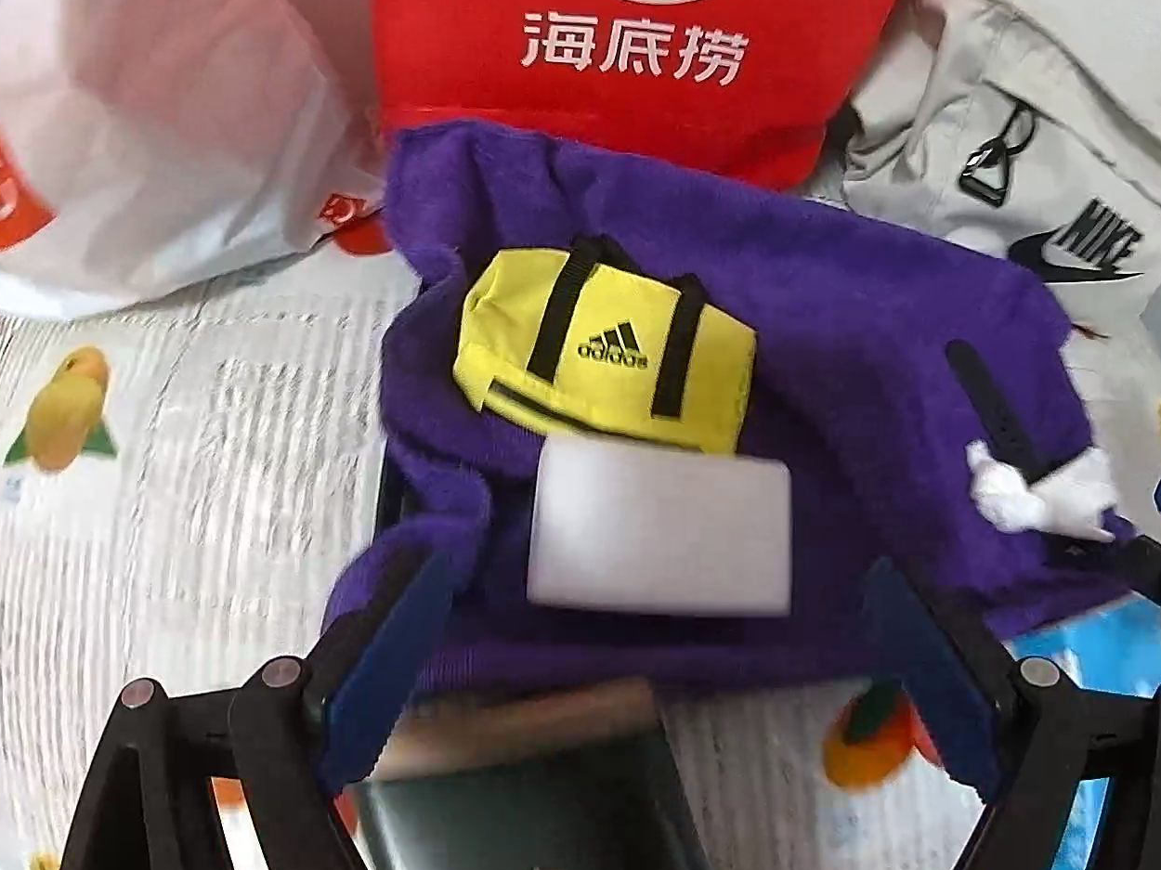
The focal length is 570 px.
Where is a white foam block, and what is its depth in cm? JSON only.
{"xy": [635, 525], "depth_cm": 16.4}
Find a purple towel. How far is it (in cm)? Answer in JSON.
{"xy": [853, 308], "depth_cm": 28.3}
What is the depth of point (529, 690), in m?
0.126
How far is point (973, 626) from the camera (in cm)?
7.7
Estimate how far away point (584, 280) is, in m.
0.220
